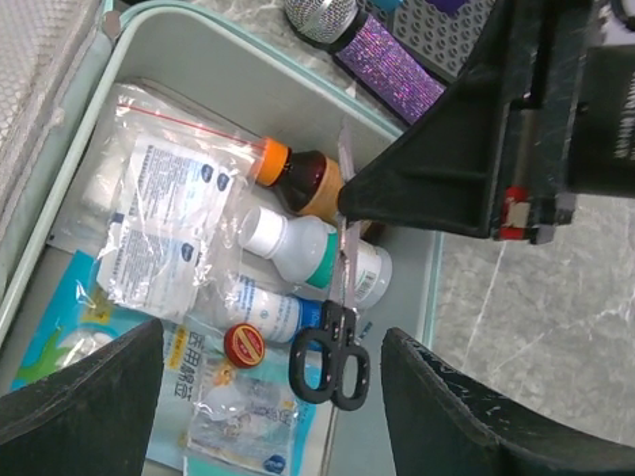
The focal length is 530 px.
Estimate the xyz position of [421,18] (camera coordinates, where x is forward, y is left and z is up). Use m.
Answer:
(0.510, -0.096, 0.203)

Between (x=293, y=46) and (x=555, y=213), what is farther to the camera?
(x=293, y=46)

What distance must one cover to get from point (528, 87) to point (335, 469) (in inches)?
9.86

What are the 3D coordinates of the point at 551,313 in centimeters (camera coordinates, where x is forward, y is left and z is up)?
(54.4, -23.7, -7.8)

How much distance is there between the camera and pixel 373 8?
0.488m

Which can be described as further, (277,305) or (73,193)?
(277,305)

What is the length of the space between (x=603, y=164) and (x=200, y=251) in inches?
7.97

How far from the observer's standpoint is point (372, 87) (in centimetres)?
46.2

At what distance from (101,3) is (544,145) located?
207mm

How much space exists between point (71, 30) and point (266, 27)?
0.712 ft

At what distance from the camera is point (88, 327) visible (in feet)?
0.893

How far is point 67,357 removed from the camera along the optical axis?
261 mm

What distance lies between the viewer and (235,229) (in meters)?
0.321

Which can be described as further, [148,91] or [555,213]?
[148,91]

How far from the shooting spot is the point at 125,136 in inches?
11.67

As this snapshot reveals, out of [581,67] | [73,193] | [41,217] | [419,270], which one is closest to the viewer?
[581,67]

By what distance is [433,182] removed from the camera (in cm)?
23.5

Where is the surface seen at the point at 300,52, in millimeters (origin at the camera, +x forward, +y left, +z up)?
(441, 14, 150)

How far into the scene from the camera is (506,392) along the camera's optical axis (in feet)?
1.555

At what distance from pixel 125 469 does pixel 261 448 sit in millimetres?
194

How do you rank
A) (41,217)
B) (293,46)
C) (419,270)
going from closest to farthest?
(41,217) → (419,270) → (293,46)

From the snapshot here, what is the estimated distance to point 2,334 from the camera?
197 mm

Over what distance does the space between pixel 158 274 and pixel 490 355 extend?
1.049ft
